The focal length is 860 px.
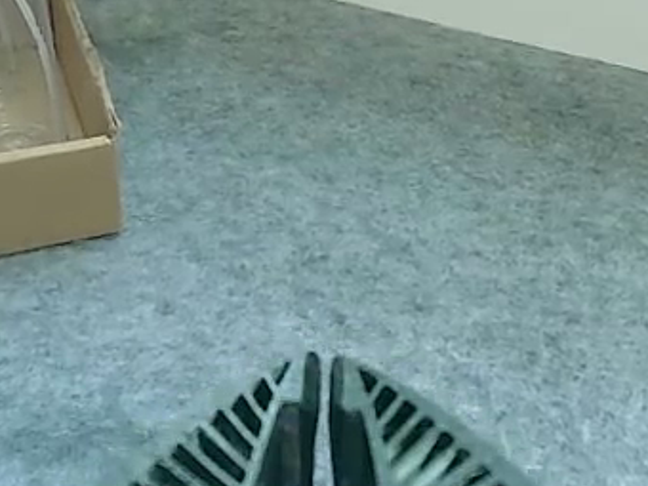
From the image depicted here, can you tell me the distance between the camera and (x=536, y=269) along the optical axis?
31.0 cm

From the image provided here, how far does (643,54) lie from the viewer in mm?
426

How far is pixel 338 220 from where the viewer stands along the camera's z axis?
1.070 feet

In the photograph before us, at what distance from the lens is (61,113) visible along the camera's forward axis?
0.357m

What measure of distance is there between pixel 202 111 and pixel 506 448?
0.204 meters

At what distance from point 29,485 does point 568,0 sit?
0.333 meters

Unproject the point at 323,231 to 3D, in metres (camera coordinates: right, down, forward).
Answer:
(0.000, -0.004, 0.321)

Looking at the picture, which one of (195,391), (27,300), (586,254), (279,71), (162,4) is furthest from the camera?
(162,4)

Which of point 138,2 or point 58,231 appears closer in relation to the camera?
point 58,231

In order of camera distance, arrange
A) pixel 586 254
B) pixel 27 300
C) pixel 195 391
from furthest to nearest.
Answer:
pixel 586 254 > pixel 27 300 > pixel 195 391

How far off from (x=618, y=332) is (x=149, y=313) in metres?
0.157

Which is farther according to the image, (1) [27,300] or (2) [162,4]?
(2) [162,4]

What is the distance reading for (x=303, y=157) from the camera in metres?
0.356

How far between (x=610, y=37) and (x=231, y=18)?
0.641 feet

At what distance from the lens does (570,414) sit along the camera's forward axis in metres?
0.261

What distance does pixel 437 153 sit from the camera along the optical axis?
0.364 meters

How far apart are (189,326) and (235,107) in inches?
5.21

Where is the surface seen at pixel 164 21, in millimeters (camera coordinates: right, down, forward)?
(-80, -112, 438)

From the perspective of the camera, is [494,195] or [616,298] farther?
[494,195]

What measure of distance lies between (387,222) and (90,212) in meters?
0.107

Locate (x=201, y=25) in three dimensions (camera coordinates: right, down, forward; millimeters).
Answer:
(-62, -111, 439)

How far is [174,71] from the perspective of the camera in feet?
1.319

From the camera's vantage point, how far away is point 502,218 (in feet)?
1.090
